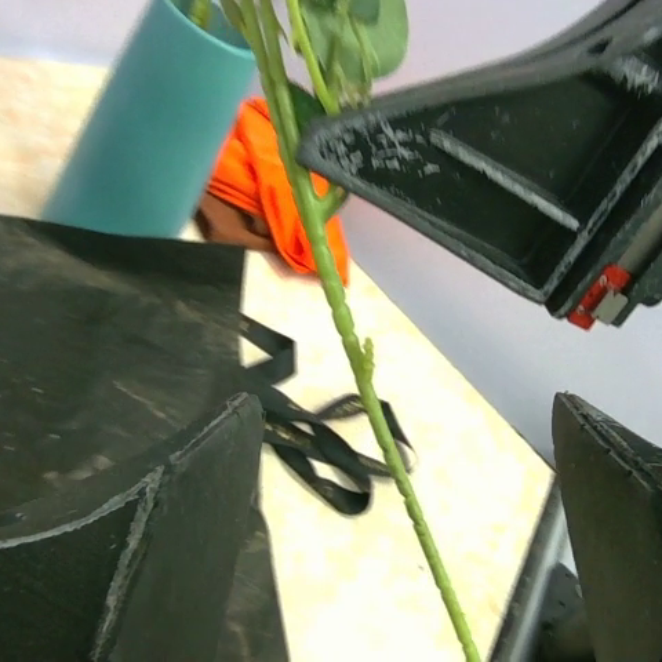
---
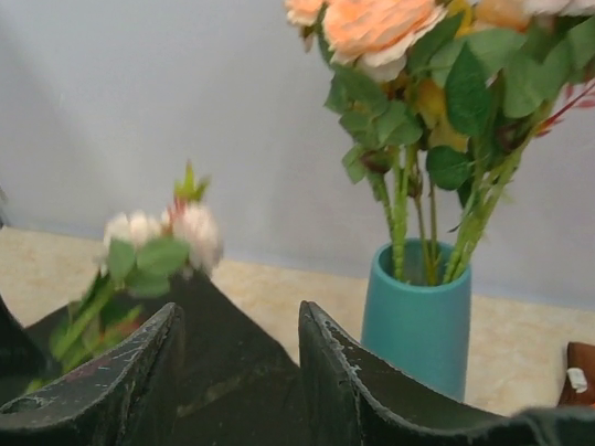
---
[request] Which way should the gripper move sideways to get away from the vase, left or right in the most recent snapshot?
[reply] Left
